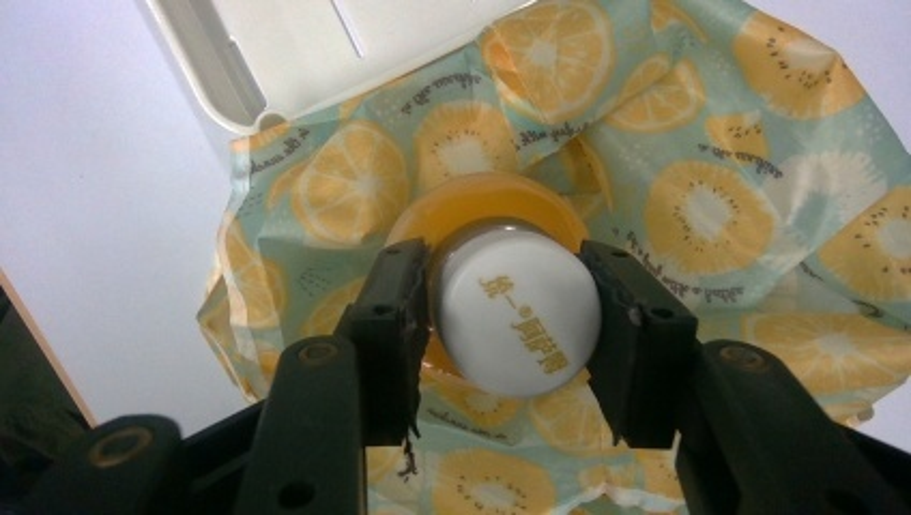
To place the white cap seen at column 514, row 292 at the fruit-print cloth bag seen at column 671, row 108, the robot would have to move it horizontally to the right in the image.
Vertical direction of the white cap seen at column 514, row 292 from the fruit-print cloth bag seen at column 671, row 108 in the frame: down
the fruit-print cloth bag seen at column 671, row 108 is the destination; in depth from the camera, the white cap seen at column 514, row 292 goes farther
